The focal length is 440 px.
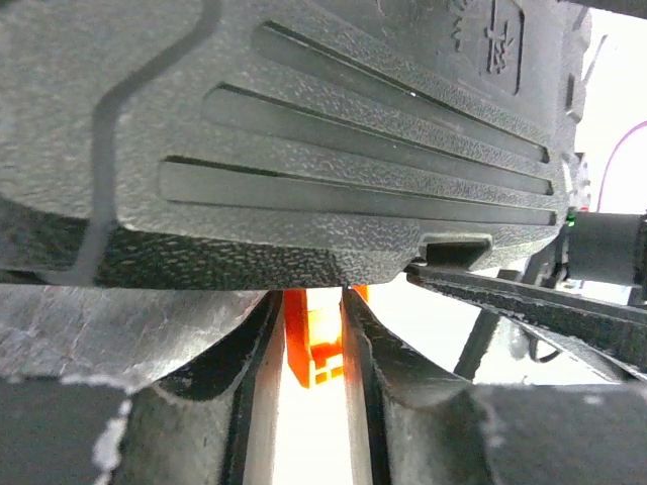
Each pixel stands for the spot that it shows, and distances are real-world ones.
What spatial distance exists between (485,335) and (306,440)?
175 mm

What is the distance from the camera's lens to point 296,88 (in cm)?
7.4

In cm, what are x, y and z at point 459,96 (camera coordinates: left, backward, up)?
(-3.5, -11.2, 3.7)

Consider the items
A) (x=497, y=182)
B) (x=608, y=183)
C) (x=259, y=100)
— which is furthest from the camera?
(x=608, y=183)

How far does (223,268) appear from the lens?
0.071 m

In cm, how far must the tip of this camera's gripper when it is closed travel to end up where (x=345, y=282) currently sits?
5.9

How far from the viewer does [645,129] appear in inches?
21.65

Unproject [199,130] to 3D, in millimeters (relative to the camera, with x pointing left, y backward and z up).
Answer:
(18, -63, 16)

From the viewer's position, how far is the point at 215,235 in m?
0.066

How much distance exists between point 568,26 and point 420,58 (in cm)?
10.9

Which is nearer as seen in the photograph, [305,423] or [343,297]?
[343,297]

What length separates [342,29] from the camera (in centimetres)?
8.1

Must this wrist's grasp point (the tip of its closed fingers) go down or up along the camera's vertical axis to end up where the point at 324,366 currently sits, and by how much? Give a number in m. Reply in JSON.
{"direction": "down", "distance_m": 0.021}

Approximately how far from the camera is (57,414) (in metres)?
0.032

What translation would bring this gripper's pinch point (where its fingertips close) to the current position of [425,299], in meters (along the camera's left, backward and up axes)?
(-0.060, -0.094, -0.013)

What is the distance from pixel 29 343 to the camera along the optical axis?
10.5 cm

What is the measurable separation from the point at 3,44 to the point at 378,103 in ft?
0.209

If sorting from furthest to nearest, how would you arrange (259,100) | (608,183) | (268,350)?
(608,183) > (268,350) > (259,100)

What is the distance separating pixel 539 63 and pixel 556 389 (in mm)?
145

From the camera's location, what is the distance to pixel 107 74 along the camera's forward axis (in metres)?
0.054

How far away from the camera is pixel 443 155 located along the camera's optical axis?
10.9 cm

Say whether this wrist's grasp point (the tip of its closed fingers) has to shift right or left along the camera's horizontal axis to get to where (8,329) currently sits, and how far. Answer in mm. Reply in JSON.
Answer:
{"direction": "left", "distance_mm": 71}

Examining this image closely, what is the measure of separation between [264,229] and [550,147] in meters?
0.132

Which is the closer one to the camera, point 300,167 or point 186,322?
point 300,167

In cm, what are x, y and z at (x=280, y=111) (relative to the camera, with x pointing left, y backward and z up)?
(0.7, -7.3, 2.2)

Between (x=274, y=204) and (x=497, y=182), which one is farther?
(x=497, y=182)
